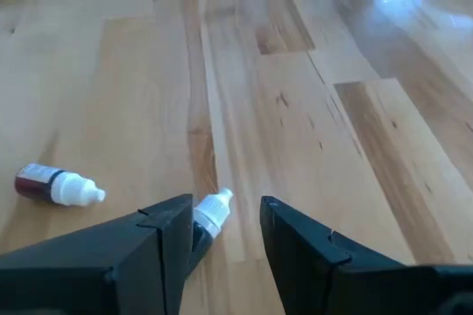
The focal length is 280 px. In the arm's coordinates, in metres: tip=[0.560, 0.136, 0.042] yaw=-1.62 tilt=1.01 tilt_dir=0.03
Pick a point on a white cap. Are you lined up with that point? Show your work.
White cap: at (212, 211)
Where the gripper would land, going straight down: (234, 245)
Error right in the image ≈ -0.010 m
Error up in the image ≈ 0.011 m
Image right, in the arm's axes = (cos(yaw), sin(yaw)) = (cos(-1.62), sin(-1.62)) = (-0.049, -0.999)
Image up, in the arm's axes = (-sin(yaw), cos(yaw)) = (0.999, -0.049)
Move = error right × image right + error up × image up = -0.010 × (-0.049, -0.999) + 0.011 × (0.999, -0.049) = (0.011, 0.009) m
New position = tip + move = (0.560, 0.136) + (0.011, 0.009) = (0.571, 0.145) m
Length of the move = √(0.011² + 0.009²) = 0.014 m
Lined up (within 0.02 m)? 0.014 < 0.02, so yes
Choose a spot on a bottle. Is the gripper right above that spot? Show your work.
Bottle: at (49, 184)
Where the gripper would land, going straight down: (234, 245)
Error right in the image ≈ -0.095 m
Error up in the image ≈ 0.027 m
Image right, in the arm's axes = (cos(yaw), sin(yaw)) = (cos(-1.62), sin(-1.62)) = (-0.049, -0.999)
Image up, in the arm's axes = (-sin(yaw), cos(yaw)) = (0.999, -0.049)
Move = error right × image right + error up × image up = -0.095 × (-0.049, -0.999) + 0.027 × (0.999, -0.049) = (0.032, 0.094) m
New position = tip + move = (0.560, 0.136) + (0.032, 0.094) = (0.592, 0.230) m
Length of the move = √(0.032² + 0.094²) = 0.099 m
Lined up (within 0.02 m)? 0.099 ≥ 0.02, so no
